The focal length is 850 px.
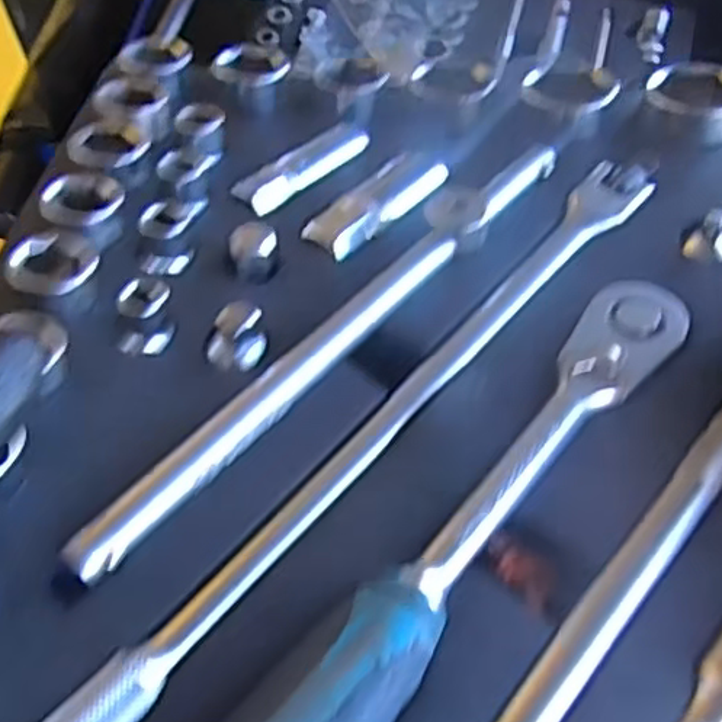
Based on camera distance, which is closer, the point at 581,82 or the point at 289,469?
the point at 289,469

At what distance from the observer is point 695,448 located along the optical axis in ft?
0.882

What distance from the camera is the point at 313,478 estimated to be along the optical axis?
0.257 meters

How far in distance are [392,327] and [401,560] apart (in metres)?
0.091

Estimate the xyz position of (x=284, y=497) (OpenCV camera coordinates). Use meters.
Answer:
(-0.023, 0.042, 0.252)

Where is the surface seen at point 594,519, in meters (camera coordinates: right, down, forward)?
(0.069, 0.048, 0.252)

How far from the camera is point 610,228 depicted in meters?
0.335

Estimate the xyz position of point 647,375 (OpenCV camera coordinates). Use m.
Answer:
(0.092, 0.006, 0.280)

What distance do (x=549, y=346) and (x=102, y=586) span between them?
0.162m

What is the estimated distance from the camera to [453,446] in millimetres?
265

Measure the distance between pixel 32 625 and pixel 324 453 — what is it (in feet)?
0.321

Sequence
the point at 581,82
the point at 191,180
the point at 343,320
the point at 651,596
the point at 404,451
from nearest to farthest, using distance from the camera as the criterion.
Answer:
the point at 651,596 → the point at 404,451 → the point at 343,320 → the point at 191,180 → the point at 581,82

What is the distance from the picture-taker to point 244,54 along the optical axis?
15.58 inches

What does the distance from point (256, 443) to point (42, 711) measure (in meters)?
0.096

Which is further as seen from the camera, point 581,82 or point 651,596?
point 581,82

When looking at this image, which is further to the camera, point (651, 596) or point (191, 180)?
point (191, 180)

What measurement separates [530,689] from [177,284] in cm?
17.6

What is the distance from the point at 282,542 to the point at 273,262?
109 millimetres

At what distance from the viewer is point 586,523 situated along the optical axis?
0.251 metres

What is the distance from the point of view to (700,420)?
0.901ft

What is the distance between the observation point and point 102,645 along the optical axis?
8.50 inches

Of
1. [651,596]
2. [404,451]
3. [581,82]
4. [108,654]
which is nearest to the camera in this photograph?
[108,654]

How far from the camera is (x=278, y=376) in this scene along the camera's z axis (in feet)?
0.900
